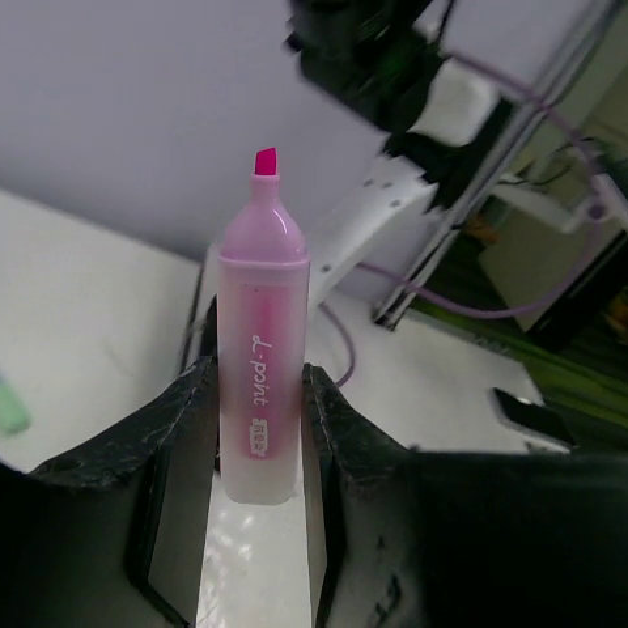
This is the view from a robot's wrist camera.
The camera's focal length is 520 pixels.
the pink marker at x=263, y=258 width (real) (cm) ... 2.2
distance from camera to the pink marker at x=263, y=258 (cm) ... 12.3
